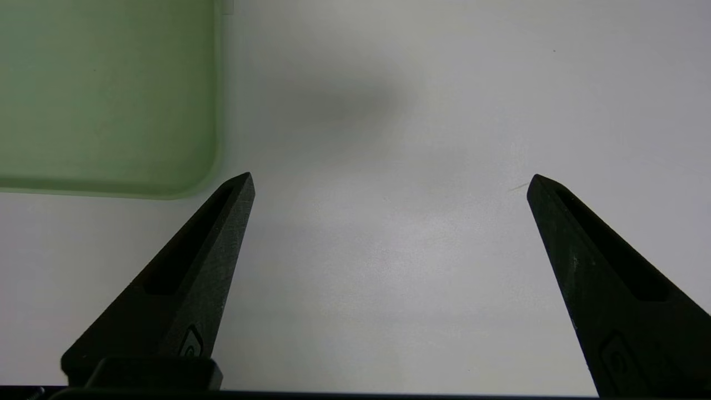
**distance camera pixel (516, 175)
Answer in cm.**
24.3 cm

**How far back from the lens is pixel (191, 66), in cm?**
21.2 cm

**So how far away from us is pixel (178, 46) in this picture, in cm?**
20.9 cm

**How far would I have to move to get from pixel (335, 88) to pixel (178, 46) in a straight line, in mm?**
95 mm

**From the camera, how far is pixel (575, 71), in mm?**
231 mm

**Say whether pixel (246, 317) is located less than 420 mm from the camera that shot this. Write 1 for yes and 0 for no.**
1

